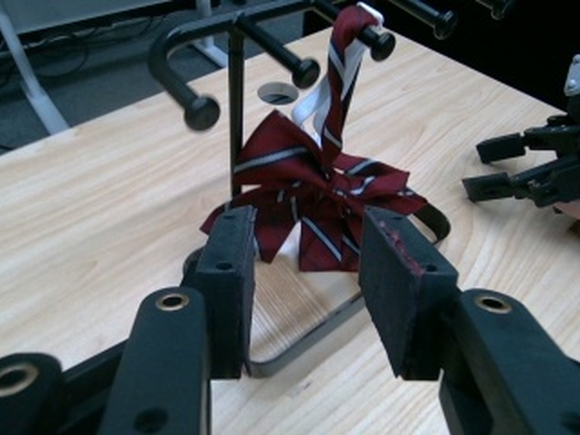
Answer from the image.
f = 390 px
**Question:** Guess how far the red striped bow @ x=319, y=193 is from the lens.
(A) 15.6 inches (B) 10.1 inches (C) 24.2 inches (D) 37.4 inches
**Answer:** B

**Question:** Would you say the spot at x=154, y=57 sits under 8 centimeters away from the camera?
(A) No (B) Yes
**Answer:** A

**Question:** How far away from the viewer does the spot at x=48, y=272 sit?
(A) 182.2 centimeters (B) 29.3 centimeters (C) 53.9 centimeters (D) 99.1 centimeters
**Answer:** B

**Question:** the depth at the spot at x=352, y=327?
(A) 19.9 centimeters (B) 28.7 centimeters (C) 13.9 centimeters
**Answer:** B

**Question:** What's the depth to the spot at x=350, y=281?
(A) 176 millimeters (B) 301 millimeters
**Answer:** B

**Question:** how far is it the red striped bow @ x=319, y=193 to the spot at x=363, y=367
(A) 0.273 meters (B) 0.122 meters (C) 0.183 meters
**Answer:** B

